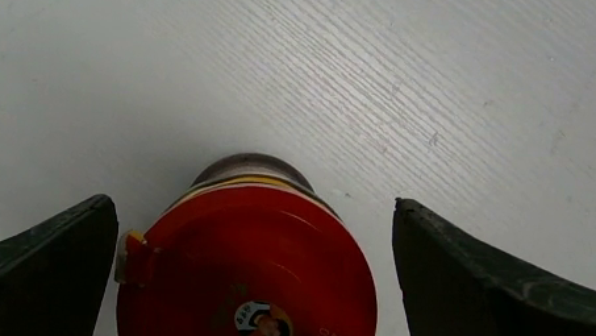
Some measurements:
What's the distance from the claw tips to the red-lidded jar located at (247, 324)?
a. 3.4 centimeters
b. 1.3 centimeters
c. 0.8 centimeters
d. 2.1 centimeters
a. 3.4 centimeters
